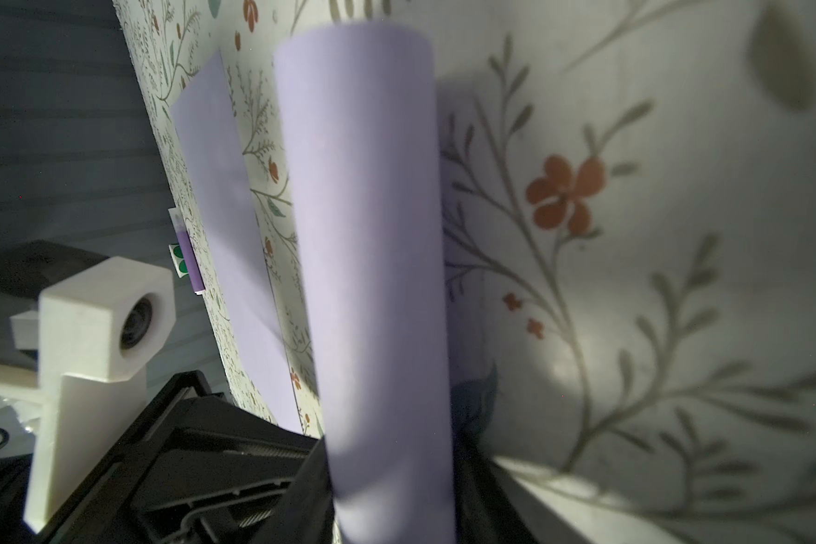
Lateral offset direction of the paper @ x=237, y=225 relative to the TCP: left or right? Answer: Left.
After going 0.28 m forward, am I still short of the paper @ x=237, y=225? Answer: No.
